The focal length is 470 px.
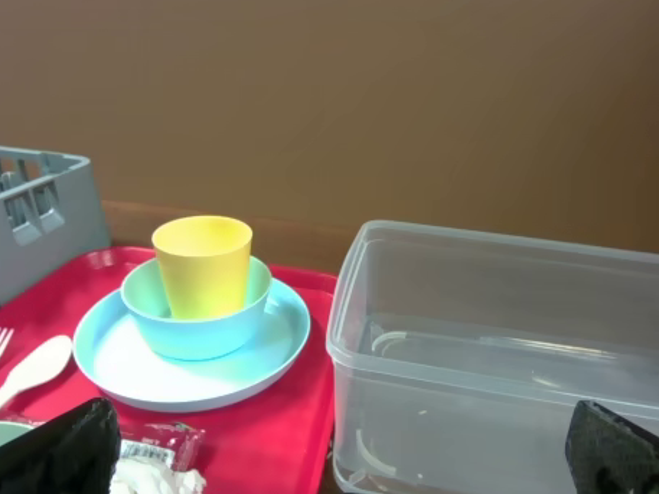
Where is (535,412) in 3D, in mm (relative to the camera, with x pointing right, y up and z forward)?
(103, -83, 229)

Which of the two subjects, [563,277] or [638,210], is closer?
[563,277]

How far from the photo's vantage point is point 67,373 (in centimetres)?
35.3

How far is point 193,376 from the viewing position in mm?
350

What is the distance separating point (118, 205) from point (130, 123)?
11.5cm

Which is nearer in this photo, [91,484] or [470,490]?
[91,484]

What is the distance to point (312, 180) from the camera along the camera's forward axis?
0.609 metres

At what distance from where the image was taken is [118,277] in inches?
18.90

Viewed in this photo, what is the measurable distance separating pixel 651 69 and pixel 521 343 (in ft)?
1.100

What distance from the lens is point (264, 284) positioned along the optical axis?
1.274 feet

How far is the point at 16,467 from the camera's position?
0.220 ft

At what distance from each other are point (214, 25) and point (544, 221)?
46.2 centimetres

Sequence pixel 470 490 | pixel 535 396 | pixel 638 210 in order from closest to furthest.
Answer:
pixel 535 396, pixel 470 490, pixel 638 210

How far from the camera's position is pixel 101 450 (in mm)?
89

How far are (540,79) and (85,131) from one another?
577 mm

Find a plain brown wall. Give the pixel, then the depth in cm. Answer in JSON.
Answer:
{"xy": [465, 92], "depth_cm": 53.0}

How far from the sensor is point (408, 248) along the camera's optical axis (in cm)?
38.6

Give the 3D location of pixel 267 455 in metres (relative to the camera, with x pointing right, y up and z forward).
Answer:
(-0.039, -0.133, 0.296)
